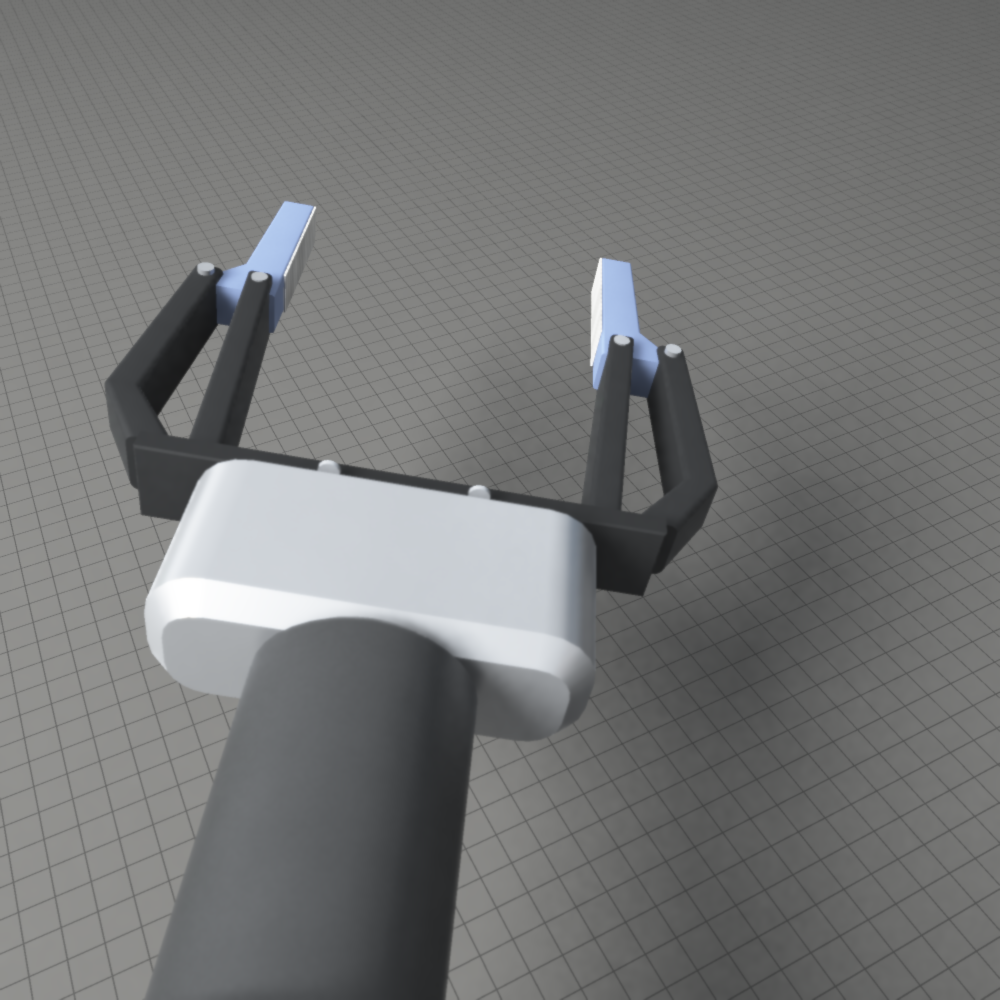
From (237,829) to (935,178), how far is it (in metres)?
0.567

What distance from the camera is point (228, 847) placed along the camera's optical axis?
0.518 feet

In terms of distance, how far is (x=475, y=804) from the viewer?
295 millimetres

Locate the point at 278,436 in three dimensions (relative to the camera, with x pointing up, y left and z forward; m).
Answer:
(0.026, 0.090, 0.420)

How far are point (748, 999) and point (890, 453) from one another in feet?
0.752

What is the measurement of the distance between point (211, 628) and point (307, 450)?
22.1cm

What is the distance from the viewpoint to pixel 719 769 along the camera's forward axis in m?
0.303

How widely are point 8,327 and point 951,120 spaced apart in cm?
56.3

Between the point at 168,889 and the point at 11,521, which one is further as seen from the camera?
the point at 11,521

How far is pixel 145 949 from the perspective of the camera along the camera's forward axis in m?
0.265

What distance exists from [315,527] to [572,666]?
59 millimetres

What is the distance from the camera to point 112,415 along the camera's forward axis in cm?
24.7

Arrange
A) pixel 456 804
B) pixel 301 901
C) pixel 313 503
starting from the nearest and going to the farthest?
pixel 301 901 → pixel 456 804 → pixel 313 503

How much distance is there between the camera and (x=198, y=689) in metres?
0.211

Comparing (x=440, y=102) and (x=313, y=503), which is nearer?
(x=313, y=503)

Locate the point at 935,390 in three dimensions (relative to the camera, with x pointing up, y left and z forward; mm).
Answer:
(47, -185, 439)

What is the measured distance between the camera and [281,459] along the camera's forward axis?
9.17 inches

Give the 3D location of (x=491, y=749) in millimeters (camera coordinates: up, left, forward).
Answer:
(-75, 3, 308)

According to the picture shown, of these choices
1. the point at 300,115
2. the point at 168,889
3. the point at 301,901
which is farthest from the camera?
the point at 300,115

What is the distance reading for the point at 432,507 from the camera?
22.0cm

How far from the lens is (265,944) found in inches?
5.66

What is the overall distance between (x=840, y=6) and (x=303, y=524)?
78.5cm
